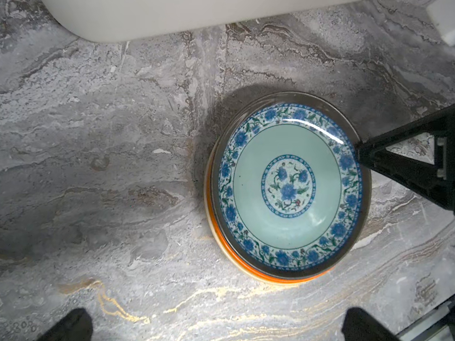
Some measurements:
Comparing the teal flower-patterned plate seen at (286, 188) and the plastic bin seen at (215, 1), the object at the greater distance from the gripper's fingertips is the plastic bin.
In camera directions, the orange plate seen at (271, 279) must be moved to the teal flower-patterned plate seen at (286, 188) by 1.8 cm to the right, 7.1 cm up and 2.4 cm forward.
